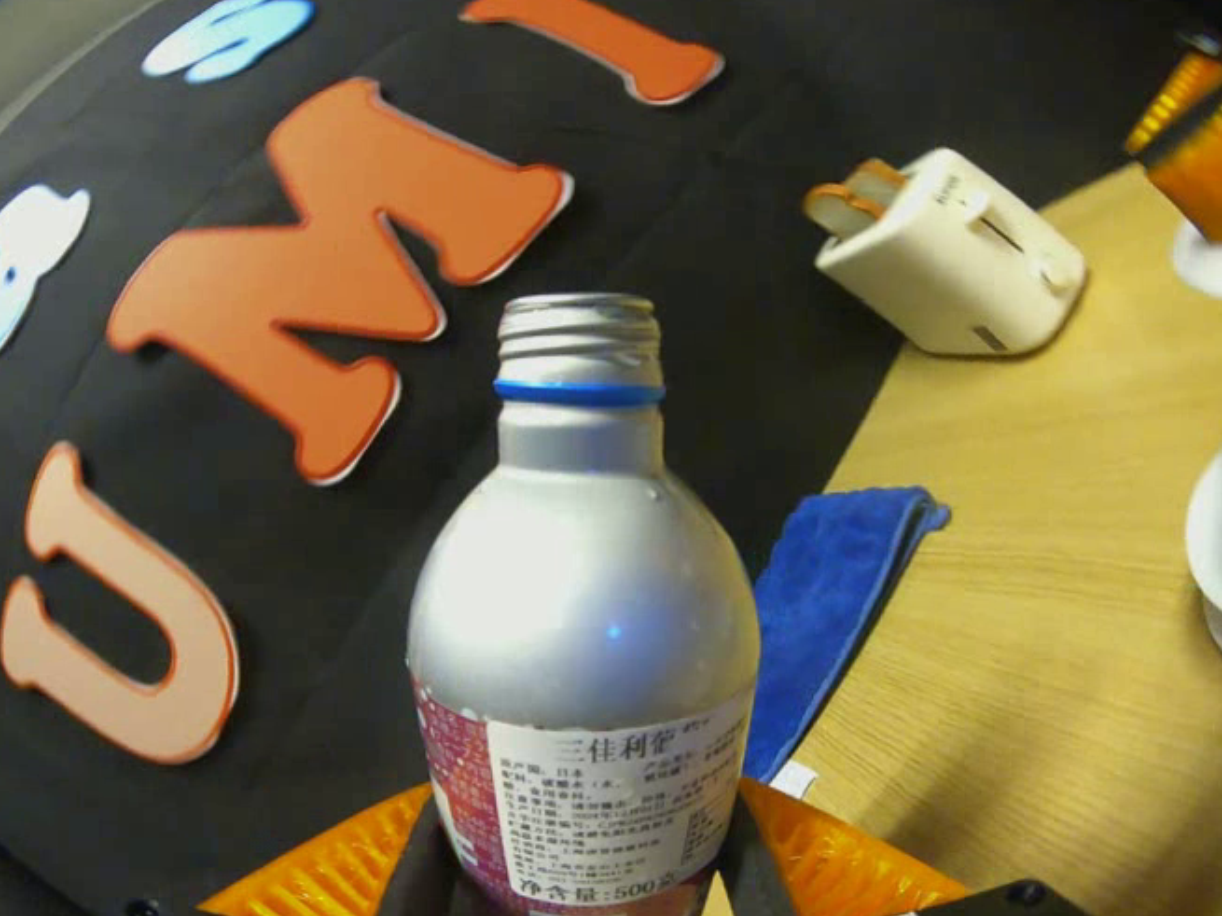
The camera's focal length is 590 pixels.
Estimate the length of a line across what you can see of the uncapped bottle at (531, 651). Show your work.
Real size ≈ 5.7 cm
Opposite edges: (407, 651), (758, 651)
Size in pixels = 758 - 407 = 351 px
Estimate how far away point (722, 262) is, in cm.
49.7
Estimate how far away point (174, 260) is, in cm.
40.6
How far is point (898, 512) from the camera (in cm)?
38.0
